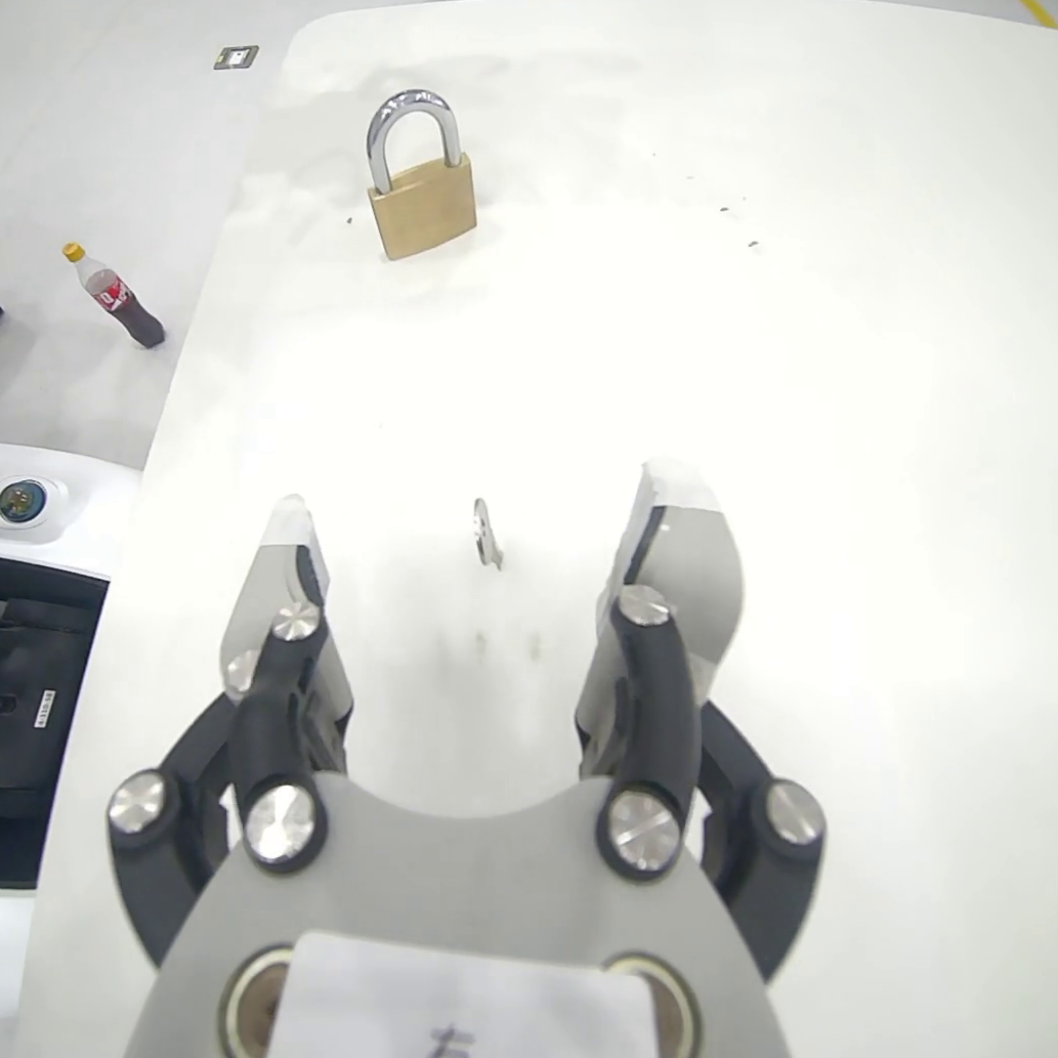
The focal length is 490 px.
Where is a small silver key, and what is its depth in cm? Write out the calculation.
Pixel: (484, 537)
Endpoints: (474, 505), (494, 567)
Span in the image = √((494 - 474)² + (567 - 505)²) = 65 px
Physical span ≈ 2.2 cm
Distance from the camera = focal length × physical span / span in the image = 490 × 2.2 / 65 = 16.6 cm
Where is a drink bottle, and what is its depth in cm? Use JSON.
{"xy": [117, 298], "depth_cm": 100.0}
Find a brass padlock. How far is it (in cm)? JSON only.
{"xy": [422, 206], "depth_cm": 21.1}
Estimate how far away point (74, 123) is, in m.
1.479
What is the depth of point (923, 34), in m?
0.263
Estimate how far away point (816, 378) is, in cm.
18.4
